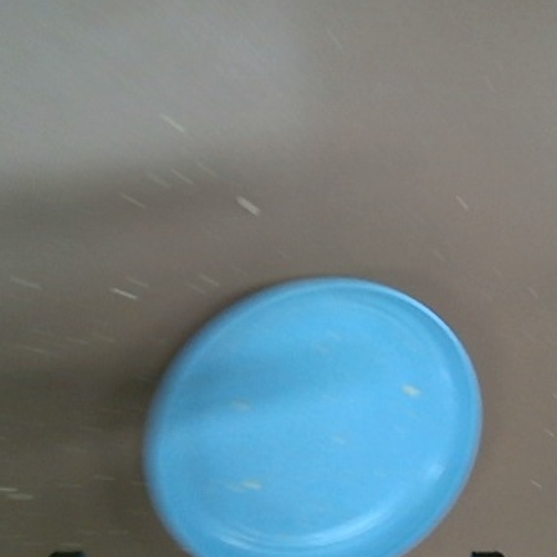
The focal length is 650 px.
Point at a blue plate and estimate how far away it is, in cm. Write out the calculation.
Position in the image: (313, 434)
Edges: (193, 553), (433, 313)
Size in the image = sqrt((433 - 193)**2 + (553 - 313)**2) = 339 px
Physical size ~ 19.9 cm
Distance from the camera = focal length * physical size / size in the image = 650 * 19.9 / 339 = 38.2 cm
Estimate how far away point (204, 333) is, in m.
0.368
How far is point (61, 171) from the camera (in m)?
0.324
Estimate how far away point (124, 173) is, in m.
0.332
